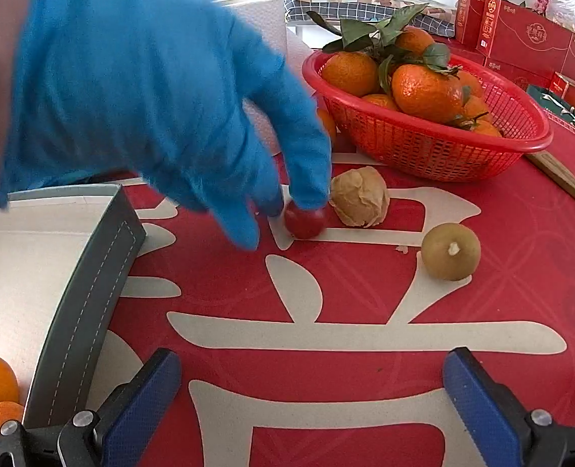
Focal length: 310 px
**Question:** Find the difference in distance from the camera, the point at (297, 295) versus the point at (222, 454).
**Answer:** about 0.041m

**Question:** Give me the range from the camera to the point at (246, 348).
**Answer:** about 0.111m

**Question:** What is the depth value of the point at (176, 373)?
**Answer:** about 0.101m

